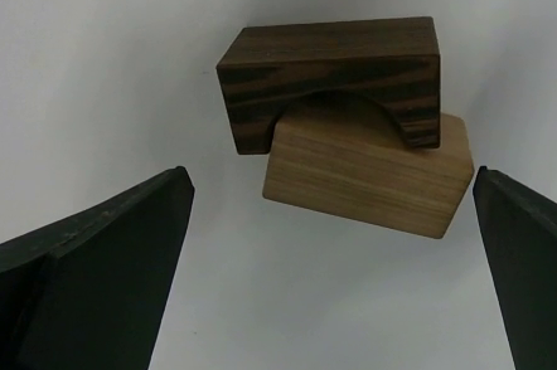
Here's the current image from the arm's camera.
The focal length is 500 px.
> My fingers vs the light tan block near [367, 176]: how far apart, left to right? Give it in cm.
right: 1.1 centimeters
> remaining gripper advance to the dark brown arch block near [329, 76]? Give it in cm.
1.1 centimeters
